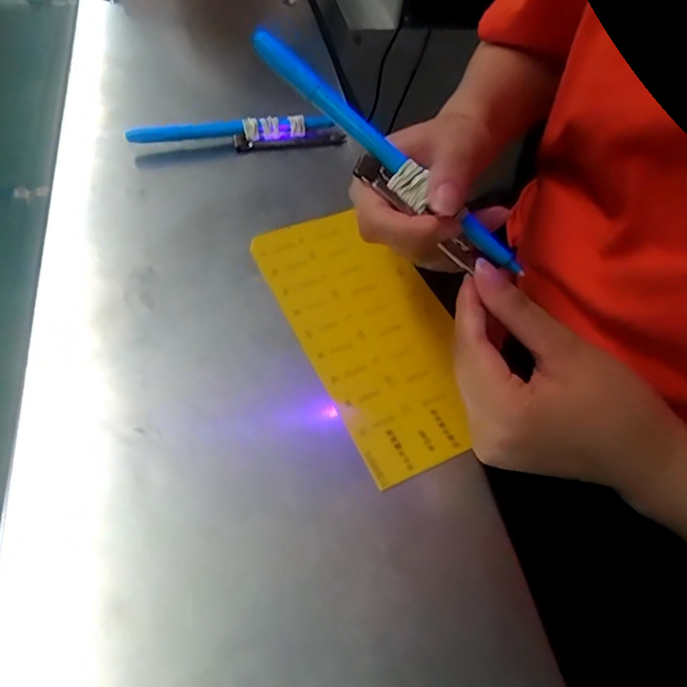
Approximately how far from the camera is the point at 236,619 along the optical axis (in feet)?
0.760

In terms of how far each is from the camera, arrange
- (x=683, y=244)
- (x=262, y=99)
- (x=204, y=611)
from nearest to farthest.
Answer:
(x=204, y=611), (x=683, y=244), (x=262, y=99)

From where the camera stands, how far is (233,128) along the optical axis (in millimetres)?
403

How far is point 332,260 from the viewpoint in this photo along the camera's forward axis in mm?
358

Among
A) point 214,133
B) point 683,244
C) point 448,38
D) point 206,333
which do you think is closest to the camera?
point 683,244

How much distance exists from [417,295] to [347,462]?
12.5 centimetres

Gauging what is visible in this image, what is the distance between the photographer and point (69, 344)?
29.4 cm

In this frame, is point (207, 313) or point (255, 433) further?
point (207, 313)

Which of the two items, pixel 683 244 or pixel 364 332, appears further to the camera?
pixel 364 332

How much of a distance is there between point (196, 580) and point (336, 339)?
152 mm

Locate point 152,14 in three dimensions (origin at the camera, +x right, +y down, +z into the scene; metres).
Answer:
(-0.198, -0.342, 0.542)

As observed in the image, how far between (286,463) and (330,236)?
168 millimetres

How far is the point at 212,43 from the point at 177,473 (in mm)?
494

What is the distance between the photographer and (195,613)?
0.756ft

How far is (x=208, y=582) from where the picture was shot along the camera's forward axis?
0.785 feet

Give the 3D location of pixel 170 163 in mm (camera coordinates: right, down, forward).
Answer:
(-133, -138, 399)

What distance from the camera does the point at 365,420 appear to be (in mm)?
289

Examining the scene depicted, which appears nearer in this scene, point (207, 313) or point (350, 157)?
point (207, 313)

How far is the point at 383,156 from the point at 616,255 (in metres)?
0.162

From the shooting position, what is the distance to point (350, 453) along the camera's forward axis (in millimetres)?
284

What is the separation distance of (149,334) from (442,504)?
0.624 ft

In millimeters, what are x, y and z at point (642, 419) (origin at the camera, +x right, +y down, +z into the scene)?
(128, 33, 223)

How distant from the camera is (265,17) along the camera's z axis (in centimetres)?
56.9
